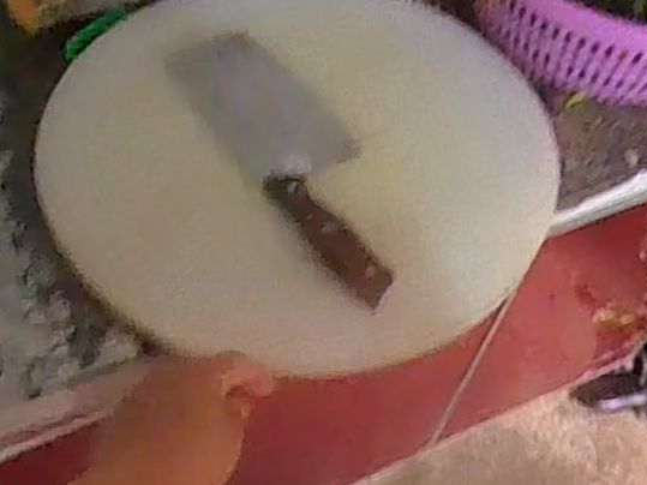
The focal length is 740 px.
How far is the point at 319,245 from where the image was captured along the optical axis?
1.666 feet

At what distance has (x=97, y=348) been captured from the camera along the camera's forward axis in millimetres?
491

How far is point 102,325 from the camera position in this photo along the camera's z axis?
50.3cm

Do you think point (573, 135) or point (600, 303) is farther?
point (600, 303)

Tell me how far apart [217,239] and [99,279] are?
0.084m

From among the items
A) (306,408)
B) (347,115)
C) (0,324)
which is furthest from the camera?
(306,408)

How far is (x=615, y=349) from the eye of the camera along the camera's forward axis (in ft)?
4.462

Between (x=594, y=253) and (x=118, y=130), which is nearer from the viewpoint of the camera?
(x=118, y=130)

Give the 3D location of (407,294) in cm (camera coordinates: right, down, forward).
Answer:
(5.7, 3.5, 50.6)

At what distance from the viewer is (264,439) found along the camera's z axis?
116.9 centimetres

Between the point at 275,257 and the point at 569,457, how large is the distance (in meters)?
0.923

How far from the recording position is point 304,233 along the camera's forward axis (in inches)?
20.20

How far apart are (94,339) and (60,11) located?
0.905 feet

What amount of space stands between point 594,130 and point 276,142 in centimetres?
26.9

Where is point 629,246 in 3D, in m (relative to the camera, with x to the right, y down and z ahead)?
(0.549, 0.008, 1.351)

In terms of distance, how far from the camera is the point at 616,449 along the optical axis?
4.118 feet

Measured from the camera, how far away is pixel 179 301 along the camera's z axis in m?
0.498

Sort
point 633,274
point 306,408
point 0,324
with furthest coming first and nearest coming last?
point 633,274
point 306,408
point 0,324

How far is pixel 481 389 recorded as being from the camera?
1389 mm

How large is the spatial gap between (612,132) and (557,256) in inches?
31.28

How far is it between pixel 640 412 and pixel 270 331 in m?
0.988

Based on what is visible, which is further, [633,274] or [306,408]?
[633,274]

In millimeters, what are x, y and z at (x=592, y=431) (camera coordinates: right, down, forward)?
(454, 319, 1269)
